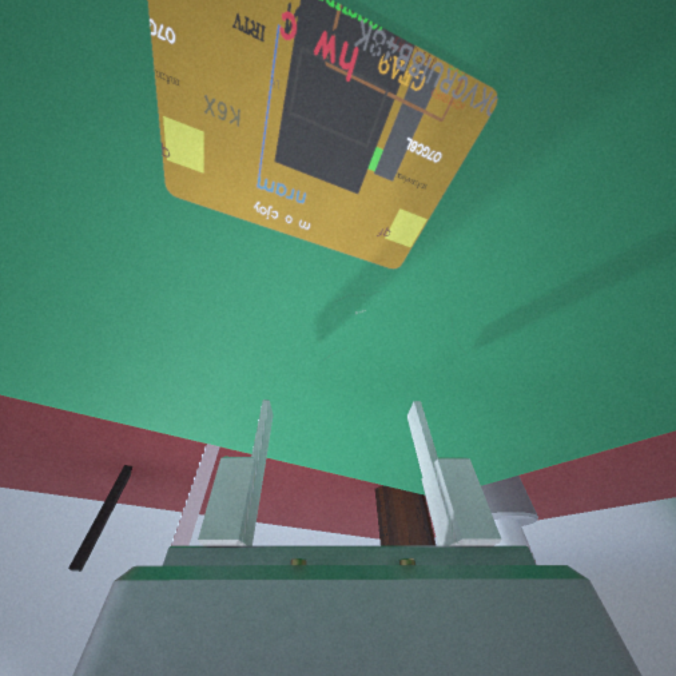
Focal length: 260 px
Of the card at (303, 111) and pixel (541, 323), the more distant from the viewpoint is pixel (541, 323).
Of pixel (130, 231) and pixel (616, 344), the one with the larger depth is pixel (616, 344).
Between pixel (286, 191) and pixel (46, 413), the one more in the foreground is pixel (286, 191).
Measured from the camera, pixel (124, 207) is 8.6 centimeters away.
